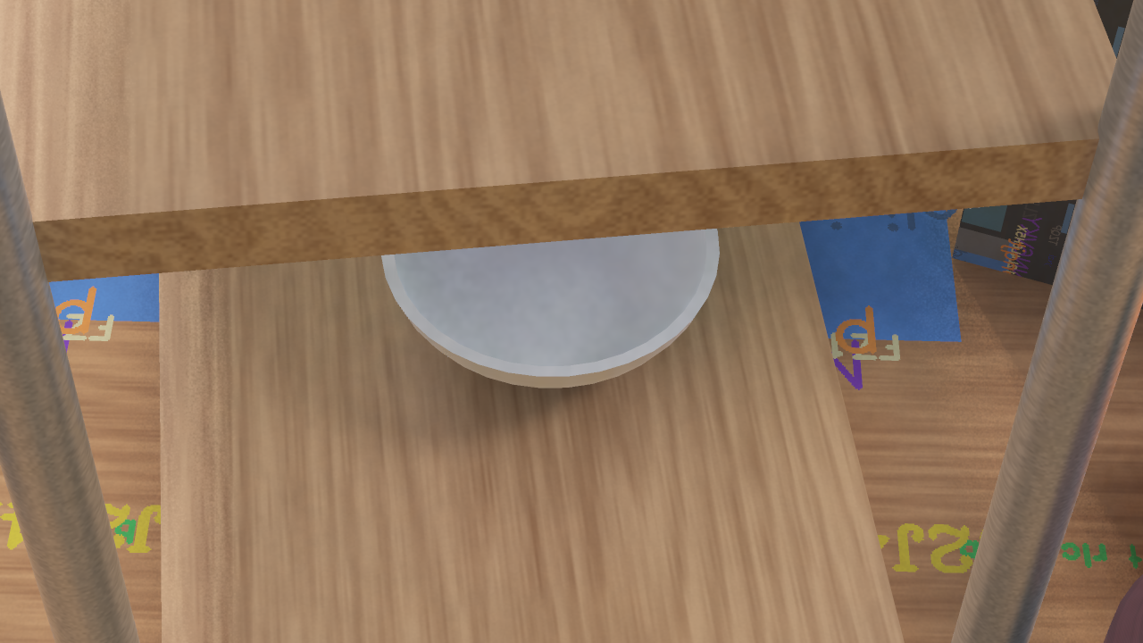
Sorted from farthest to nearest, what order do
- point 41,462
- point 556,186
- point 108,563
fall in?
point 108,563 → point 41,462 → point 556,186

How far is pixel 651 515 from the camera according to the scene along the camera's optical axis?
0.511m

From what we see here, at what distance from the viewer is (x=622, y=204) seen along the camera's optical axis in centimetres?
31.2

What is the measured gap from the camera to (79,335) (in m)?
0.557

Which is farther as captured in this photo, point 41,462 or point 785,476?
point 785,476

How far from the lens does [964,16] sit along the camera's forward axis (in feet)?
1.081

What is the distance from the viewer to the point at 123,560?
51.5 centimetres

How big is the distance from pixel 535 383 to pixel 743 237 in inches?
3.28

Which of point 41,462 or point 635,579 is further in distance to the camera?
point 635,579

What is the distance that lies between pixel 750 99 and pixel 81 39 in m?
0.097

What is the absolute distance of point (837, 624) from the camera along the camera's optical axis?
0.493m

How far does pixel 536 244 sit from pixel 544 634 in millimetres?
110

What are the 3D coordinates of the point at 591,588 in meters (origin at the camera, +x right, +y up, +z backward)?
(0.004, -0.059, -0.498)

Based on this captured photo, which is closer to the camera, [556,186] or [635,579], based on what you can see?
[556,186]

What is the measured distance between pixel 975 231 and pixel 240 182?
30.0 cm

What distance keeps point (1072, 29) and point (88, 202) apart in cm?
14.4

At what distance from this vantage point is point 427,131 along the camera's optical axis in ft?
1.026

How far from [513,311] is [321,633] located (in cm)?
9.8

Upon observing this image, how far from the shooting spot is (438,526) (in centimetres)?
50.8

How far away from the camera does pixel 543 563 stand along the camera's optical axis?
1.647 feet

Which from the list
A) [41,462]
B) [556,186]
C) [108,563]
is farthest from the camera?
[108,563]

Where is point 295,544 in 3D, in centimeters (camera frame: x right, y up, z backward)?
(-6.2, -5.0, -50.4)

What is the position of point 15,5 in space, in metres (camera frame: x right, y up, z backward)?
(-0.081, 0.046, -0.327)
